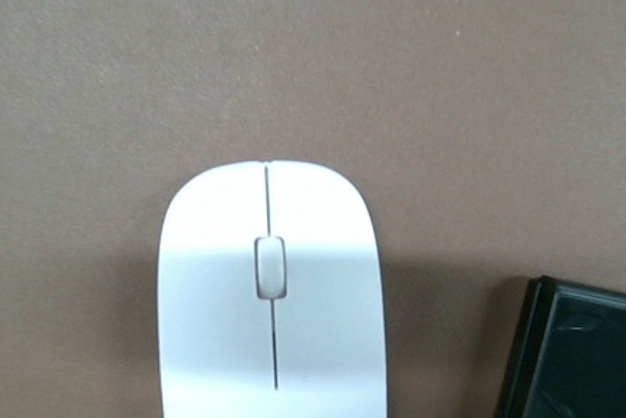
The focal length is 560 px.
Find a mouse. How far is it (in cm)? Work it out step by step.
Location: (272, 308)
Edge pixels: (159, 362), (386, 354)
Apparent size = sqrt((386 - 159)^2 + (362 - 354)^2) = 227 px
Physical size ≈ 6.0 cm
Distance = focal length * physical size / apparent size = 560 * 6.0 / 227 = 14.8 cm
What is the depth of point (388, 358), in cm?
17.0
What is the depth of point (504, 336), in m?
0.174
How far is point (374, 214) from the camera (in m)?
0.164
